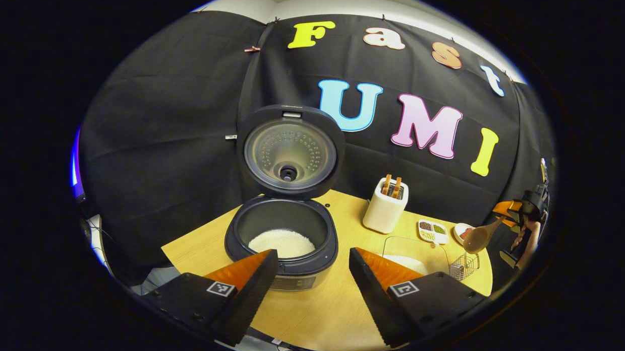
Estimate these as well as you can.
How far does the surface at (229, 85) sit from the surface at (369, 261)? [centimetres]
=> 109.9 centimeters
How far does the surface at (187, 158) sit from the surface at (291, 236)? [centimetres]
=> 71.6 centimeters
How far does the surface at (232, 199) sit from the surface at (395, 132)? [centimetres]
=> 111.6 centimeters
Looking at this photo, what's the depth of the surface at (229, 85)? [centimetres]
=> 74.5 centimeters
The surface at (232, 199) closer than 200 centimeters to the lens?
=> yes
Give me the range from the camera to the surface at (278, 161). [centimetres]
=> 37.0 centimeters
